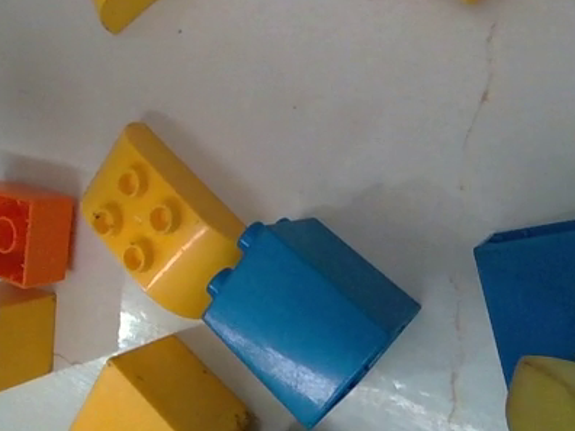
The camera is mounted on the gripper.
<question>In the horizontal range covered by the blue brick near (310, 317) and the curved yellow brick near (161, 215), is the blue brick near (310, 317) at the left or right end?</question>
<answer>Right</answer>
<question>After the wrist spins the camera 360 degrees about its viewing axis, where does the curved yellow brick near (161, 215) appear, left or right?</question>
<answer>Left</answer>
